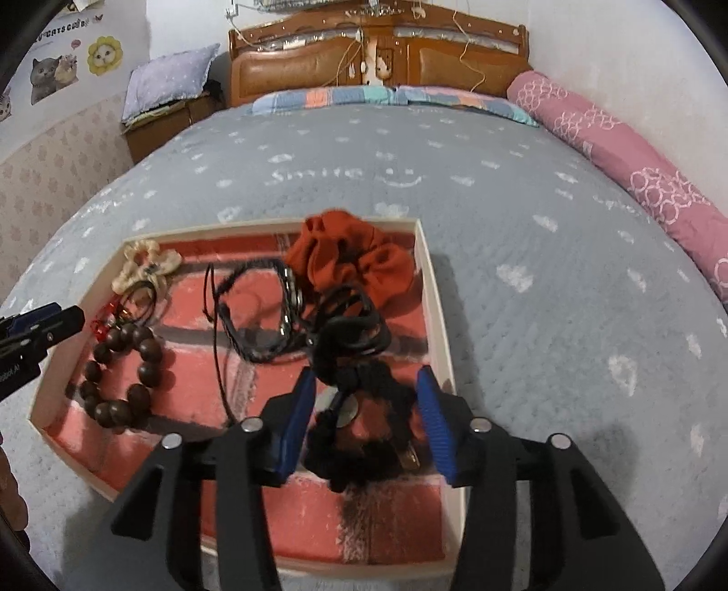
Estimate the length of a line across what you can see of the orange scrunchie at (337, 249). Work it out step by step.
True span ≈ 8.1 cm
Opposite edges: (299, 236), (404, 293)
Apparent span = √((404 − 299)² + (293 − 236)²) = 119 px
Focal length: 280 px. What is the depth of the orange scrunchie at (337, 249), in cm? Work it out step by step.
Distance from the camera = focal length × true span / apparent span = 280 × 8.1 / 119 = 19.1 cm
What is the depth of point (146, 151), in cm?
117.4
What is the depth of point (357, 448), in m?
0.136
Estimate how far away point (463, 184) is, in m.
0.372
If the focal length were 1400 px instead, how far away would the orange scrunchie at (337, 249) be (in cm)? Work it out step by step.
Distance from the camera = focal length × true span / apparent span = 1400 × 8.1 / 119 = 95.3 cm
